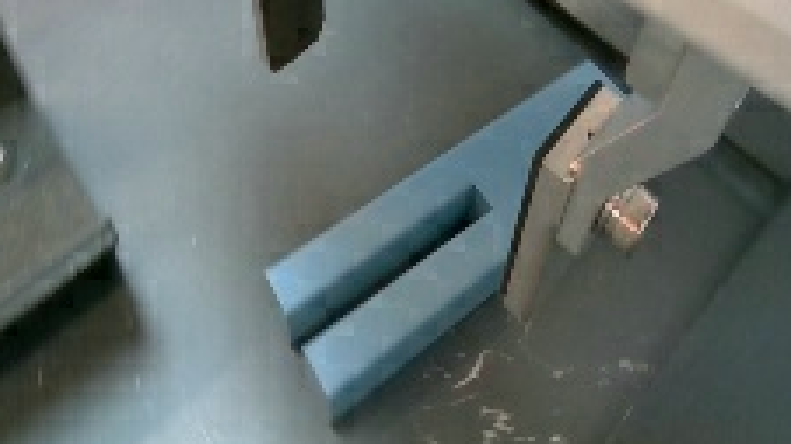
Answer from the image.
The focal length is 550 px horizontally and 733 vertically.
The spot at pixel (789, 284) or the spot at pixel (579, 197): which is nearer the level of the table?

spot at pixel (789, 284)

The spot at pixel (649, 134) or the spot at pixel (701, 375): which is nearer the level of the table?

spot at pixel (701, 375)

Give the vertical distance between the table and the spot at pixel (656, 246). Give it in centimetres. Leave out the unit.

0.0

